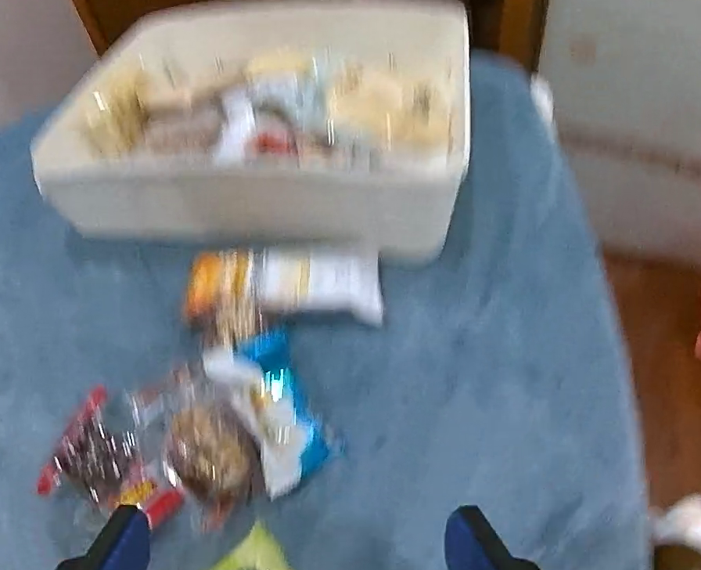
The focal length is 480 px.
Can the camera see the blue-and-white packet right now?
yes
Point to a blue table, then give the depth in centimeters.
(451, 471), 24 centimeters
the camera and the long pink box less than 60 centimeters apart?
I can't answer that: there isn't a long pink box in the photo.
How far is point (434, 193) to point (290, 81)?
~19 centimeters
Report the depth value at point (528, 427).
~25 centimeters
